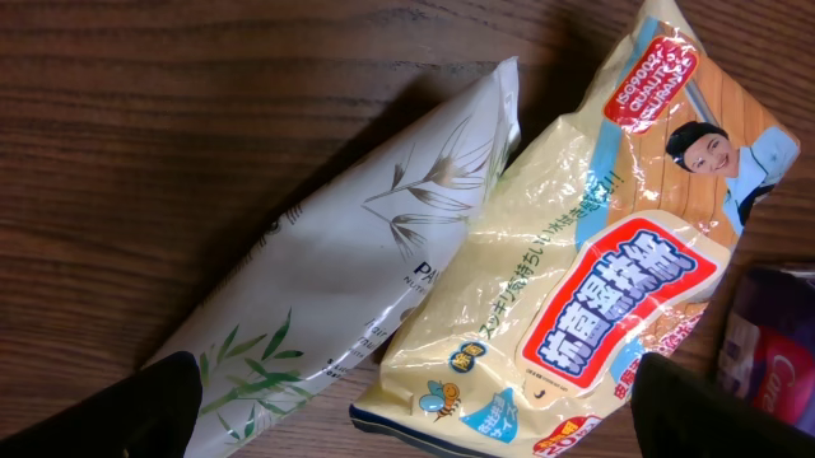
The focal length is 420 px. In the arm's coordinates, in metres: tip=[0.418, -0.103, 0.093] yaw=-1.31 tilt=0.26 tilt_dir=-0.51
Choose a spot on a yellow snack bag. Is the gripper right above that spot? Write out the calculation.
Yellow snack bag: pixel (578, 281)
Going straight down, the gripper lands at: (380, 287)
Error right in the image ~ 0.083 m
Error up in the image ~ -0.007 m
Image right, in the arm's axes = (cos(yaw), sin(yaw)) = (cos(-1.31), sin(-1.31)) = (0.258, -0.966)
Image up, in the arm's axes = (-sin(yaw), cos(yaw)) = (0.966, 0.258)
Move = error right * image right + error up * image up = 0.083 * (0.258, -0.966) + (-0.007) * (0.966, 0.258) = (0.015, -0.082) m
Goal = tip + move = (0.418, -0.103) + (0.015, -0.082) = (0.433, -0.185) m
Distance to move = sqrt(0.015**2 + (-0.082)**2) = 0.083 m
Lined up (within 0.02 m)? 0.083 >= 0.02, so no
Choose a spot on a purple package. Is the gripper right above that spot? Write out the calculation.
Purple package: pixel (768, 349)
Going straight down, the gripper lands at: (380, 287)
Error right in the image ~ 0.203 m
Error up in the image ~ -0.055 m
Image right, in the arm's axes = (cos(yaw), sin(yaw)) = (cos(-1.31), sin(-1.31)) = (0.258, -0.966)
Image up, in the arm's axes = (-sin(yaw), cos(yaw)) = (0.966, 0.258)
Move = error right * image right + error up * image up = 0.203 * (0.258, -0.966) + (-0.055) * (0.966, 0.258) = (-0.001, -0.210) m
Goal = tip + move = (0.418, -0.103) + (-0.001, -0.210) = (0.417, -0.313) m
Distance to move = sqrt((-0.001)**2 + (-0.210)**2) = 0.210 m
Lined up (within 0.02 m)? 0.210 >= 0.02, so no
